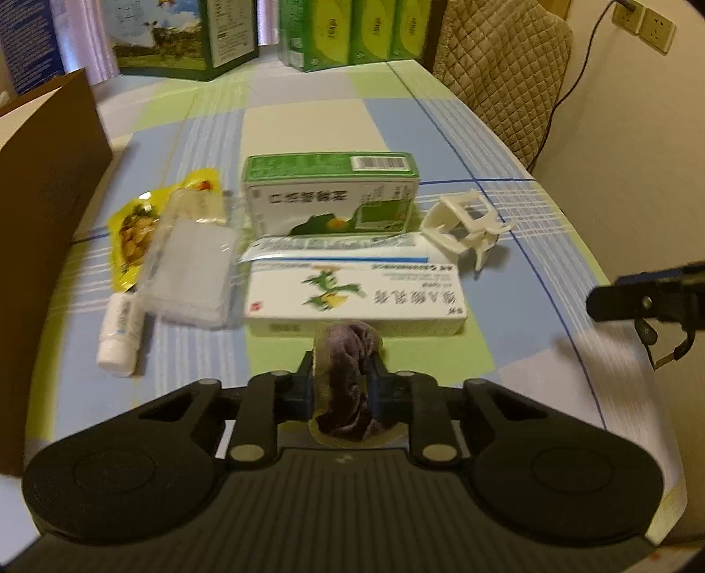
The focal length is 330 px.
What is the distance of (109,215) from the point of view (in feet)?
0.778

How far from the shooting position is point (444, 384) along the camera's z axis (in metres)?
0.184

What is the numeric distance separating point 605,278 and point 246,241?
12.73 inches

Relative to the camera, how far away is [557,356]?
0.646 ft

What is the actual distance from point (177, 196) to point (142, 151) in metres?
0.147

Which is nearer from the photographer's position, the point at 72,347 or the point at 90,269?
the point at 72,347

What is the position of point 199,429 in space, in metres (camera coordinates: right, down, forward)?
(-0.036, 0.037, 0.069)

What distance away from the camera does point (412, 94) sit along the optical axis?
396mm

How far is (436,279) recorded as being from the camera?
0.193 meters

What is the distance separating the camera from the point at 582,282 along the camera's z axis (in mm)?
238

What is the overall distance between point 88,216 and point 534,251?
40.8 cm

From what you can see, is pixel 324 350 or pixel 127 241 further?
pixel 127 241

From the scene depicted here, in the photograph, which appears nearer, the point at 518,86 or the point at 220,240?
the point at 220,240

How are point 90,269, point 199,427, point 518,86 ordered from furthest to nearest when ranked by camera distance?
1. point 518,86
2. point 90,269
3. point 199,427

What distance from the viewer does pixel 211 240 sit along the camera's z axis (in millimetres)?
224

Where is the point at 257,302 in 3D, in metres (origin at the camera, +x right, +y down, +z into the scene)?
(-0.049, 0.013, 0.175)

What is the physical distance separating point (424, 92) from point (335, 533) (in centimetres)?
48.8

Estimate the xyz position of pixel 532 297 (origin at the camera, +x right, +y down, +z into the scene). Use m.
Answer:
(0.143, 0.014, 0.225)

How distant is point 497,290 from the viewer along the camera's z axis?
0.226 metres

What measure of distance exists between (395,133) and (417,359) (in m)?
0.247

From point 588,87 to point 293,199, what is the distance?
0.824m

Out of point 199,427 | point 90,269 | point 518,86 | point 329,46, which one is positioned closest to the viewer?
point 199,427

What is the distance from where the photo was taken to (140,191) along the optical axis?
0.841ft
